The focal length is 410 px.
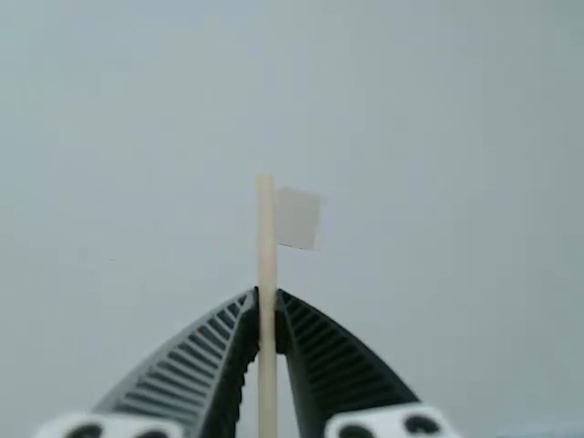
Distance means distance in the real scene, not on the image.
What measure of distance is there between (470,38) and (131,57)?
1.082ft

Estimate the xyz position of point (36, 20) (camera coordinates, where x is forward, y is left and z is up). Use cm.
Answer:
(31.0, 19.3, 15.1)

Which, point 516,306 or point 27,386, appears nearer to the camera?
point 27,386

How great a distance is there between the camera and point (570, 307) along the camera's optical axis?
478mm

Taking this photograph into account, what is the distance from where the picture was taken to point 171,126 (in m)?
0.347

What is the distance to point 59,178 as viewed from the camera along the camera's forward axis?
1.054 ft

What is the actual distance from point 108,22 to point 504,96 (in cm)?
38.7

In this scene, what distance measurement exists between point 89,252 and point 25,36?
6.65 inches

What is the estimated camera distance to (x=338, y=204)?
0.398 m

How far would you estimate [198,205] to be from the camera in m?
0.356

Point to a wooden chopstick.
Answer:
(265, 228)

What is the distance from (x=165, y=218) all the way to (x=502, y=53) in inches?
14.99

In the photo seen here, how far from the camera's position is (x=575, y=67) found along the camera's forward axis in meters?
0.459

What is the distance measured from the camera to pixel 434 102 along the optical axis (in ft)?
1.376

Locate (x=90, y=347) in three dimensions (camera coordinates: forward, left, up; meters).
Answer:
(0.332, 0.162, -0.102)

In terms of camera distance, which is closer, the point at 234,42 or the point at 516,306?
the point at 234,42

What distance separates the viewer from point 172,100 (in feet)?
1.140
